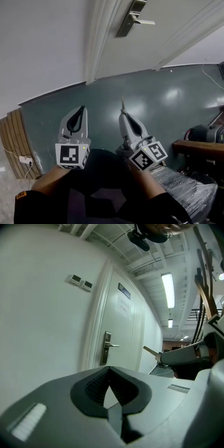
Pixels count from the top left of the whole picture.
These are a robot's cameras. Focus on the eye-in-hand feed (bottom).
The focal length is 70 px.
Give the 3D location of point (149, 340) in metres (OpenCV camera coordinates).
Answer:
(1.046, 0.112, 1.706)

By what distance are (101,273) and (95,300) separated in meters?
0.356

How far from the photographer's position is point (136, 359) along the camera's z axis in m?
1.129

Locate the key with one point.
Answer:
(151, 351)

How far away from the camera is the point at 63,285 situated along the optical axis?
1.076 ft

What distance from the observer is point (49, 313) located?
11.66 inches

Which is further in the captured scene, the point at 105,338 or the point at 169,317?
the point at 169,317

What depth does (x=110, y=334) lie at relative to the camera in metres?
0.660

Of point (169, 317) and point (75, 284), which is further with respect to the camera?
point (169, 317)

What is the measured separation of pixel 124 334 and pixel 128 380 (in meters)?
0.785

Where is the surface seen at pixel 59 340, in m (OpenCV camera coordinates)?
(-0.333, 0.033, 0.355)

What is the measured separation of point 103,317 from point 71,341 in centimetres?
34.6

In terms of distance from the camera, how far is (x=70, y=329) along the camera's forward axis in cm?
40.2

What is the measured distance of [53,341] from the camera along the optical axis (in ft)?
1.077

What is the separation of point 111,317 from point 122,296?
0.370m

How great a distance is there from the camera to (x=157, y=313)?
2509 mm

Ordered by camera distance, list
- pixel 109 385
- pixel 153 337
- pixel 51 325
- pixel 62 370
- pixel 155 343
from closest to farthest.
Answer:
pixel 109 385
pixel 51 325
pixel 62 370
pixel 153 337
pixel 155 343

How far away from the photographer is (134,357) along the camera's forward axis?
1072mm
